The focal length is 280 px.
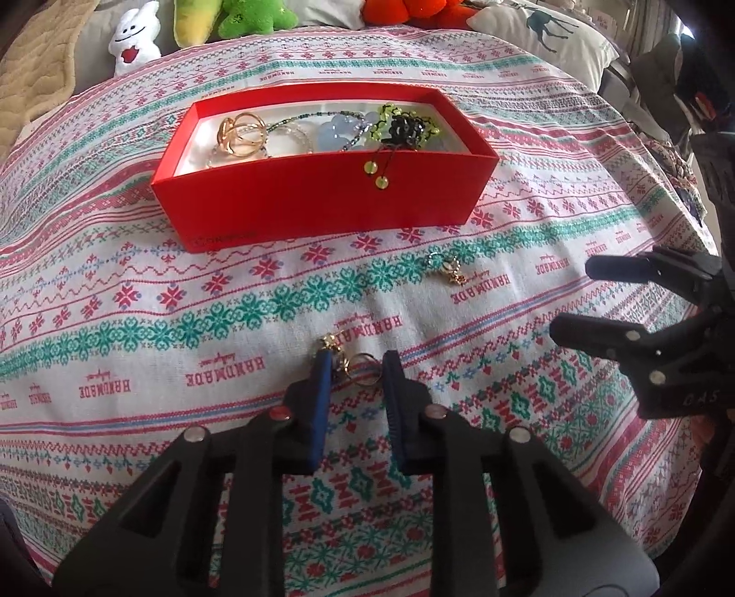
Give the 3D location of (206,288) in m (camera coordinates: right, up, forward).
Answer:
(-0.080, 0.001, 0.136)

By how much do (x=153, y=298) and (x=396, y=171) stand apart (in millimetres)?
145

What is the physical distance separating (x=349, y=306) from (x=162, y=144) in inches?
8.52

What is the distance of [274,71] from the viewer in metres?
0.250

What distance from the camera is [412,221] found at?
0.163 metres

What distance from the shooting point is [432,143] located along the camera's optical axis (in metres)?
0.152

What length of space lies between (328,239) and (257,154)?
0.065 meters

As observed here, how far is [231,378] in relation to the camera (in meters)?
0.116

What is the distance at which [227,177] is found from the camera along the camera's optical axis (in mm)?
111

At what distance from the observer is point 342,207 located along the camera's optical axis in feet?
0.469

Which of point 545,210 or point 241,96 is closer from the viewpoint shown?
point 241,96

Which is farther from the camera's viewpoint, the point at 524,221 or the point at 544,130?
the point at 544,130

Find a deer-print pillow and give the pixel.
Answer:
(546, 32)

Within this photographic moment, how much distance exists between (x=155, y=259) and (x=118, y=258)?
0.029 meters

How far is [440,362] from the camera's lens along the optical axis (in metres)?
0.128

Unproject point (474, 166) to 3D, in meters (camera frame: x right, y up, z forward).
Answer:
(0.063, 0.065, 0.130)

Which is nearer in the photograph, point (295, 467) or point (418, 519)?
point (295, 467)

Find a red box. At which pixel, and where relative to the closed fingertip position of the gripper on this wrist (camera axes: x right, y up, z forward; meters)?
[299,202], offset (-0.028, 0.078, 0.004)

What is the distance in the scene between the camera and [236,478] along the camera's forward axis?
51mm

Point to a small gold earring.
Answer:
(362, 367)
